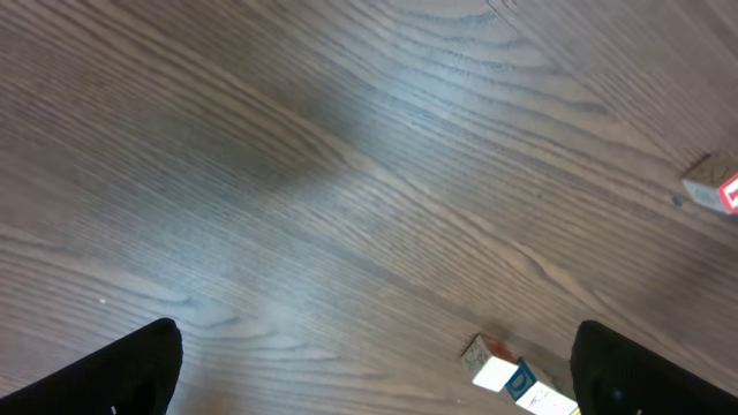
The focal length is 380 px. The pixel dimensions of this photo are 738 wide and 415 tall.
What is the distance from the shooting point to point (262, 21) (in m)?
0.22

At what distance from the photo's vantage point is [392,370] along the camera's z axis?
336mm

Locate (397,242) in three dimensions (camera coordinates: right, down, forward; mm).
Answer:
(20, 26, 290)

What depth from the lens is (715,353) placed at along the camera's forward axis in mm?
391

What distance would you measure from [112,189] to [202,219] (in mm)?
59

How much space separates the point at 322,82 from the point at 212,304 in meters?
0.18

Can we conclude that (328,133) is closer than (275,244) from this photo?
Yes

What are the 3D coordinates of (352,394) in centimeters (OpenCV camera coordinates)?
(-1.7, 17.0, 34.0)

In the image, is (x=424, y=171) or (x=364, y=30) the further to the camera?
(x=424, y=171)

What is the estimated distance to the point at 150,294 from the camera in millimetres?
276

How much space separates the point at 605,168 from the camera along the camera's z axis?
0.964ft

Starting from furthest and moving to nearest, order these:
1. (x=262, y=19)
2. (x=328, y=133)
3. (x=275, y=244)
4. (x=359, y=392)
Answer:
(x=359, y=392), (x=275, y=244), (x=328, y=133), (x=262, y=19)

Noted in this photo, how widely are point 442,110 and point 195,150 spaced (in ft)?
0.55

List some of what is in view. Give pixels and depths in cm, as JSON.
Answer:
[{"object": "red-lettered cube", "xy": [714, 189], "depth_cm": 28.0}]

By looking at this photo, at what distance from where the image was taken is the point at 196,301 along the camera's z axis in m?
0.28

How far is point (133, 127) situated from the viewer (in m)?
0.23

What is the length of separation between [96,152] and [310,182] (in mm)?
137

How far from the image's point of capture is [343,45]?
23.5cm
